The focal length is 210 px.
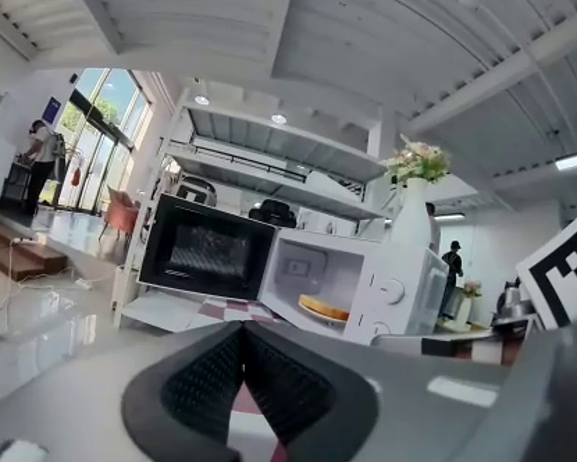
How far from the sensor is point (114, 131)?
4034 mm

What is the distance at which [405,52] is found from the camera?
4.952 feet

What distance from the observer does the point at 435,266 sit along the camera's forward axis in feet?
1.215

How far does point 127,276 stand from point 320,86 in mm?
2698

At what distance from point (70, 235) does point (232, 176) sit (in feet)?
8.799

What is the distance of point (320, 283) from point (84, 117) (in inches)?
225.24

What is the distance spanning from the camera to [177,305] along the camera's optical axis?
171.8 cm

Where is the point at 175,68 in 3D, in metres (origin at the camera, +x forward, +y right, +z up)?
(1.782, -1.205, 1.871)

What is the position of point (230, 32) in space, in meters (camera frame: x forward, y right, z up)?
(1.555, -0.488, 2.000)

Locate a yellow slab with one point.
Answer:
(326, 311)

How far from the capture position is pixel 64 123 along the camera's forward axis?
2436 millimetres

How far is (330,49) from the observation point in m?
1.690

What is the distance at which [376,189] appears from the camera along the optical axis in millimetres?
2176

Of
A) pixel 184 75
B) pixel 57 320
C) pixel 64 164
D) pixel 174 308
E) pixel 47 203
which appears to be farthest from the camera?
pixel 47 203

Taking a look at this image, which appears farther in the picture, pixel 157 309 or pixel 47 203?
pixel 47 203

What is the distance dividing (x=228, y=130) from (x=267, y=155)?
52.4cm

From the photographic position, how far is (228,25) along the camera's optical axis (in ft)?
4.817

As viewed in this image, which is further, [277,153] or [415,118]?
[415,118]
